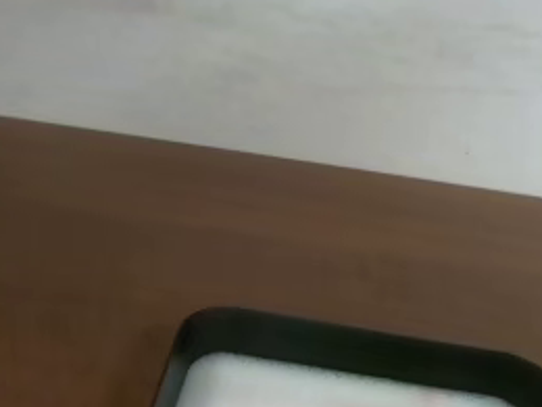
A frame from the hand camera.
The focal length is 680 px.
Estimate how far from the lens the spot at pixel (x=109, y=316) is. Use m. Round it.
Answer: 0.38
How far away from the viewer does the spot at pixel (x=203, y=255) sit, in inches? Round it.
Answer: 18
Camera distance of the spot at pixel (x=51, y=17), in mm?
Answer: 576
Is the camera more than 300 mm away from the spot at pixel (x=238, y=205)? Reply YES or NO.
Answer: YES
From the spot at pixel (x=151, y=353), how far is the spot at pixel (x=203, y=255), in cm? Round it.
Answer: 10
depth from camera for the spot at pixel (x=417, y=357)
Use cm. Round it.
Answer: 34
